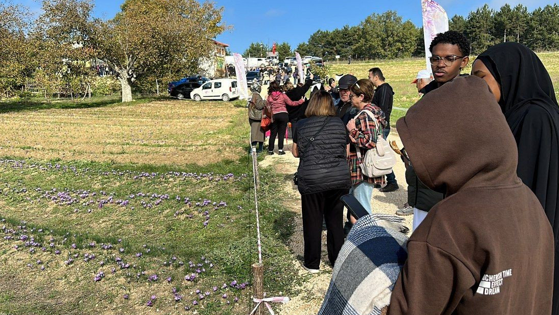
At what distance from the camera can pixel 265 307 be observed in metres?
4.31

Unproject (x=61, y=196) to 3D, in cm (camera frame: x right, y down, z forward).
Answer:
(-417, 75, 849)

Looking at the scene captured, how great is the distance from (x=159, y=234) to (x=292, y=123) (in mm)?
6187

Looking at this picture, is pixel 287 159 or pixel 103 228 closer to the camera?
pixel 103 228

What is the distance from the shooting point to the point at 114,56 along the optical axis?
31.6m

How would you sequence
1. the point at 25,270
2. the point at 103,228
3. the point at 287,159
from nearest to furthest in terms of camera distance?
the point at 25,270 → the point at 103,228 → the point at 287,159

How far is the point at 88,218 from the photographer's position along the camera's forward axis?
7.38 meters

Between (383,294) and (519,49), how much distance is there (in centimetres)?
165

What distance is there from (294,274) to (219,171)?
5.64 m

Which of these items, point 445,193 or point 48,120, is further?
point 48,120

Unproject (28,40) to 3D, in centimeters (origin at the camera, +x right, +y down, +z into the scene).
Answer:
(-1676, -782, 2972)

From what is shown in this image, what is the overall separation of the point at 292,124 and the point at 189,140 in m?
5.13

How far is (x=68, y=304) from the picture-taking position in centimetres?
461

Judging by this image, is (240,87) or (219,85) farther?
(219,85)

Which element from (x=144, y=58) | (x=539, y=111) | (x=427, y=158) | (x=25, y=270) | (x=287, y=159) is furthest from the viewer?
(x=144, y=58)

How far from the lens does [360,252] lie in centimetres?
150

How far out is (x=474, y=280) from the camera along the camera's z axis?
1329mm

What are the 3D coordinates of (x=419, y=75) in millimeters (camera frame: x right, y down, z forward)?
(1886, -1113, 6241)

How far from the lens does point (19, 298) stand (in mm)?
4763

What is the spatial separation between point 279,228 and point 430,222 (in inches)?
207

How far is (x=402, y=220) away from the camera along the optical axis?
5.58 ft

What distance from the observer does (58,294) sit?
191 inches

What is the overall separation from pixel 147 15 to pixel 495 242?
36507 mm
